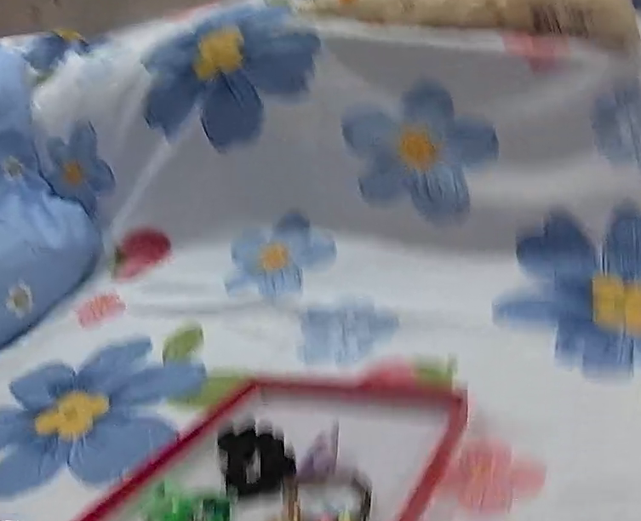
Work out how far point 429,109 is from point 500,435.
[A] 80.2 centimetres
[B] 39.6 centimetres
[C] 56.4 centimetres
[B]
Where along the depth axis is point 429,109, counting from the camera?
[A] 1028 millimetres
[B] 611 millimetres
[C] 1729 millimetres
[B]
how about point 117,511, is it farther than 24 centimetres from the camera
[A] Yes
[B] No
[A]
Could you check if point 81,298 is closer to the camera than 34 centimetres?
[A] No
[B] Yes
[A]
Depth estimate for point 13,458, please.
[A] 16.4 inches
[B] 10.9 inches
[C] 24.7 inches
[A]
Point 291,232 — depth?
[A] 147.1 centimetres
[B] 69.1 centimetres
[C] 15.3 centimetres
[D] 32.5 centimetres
[B]
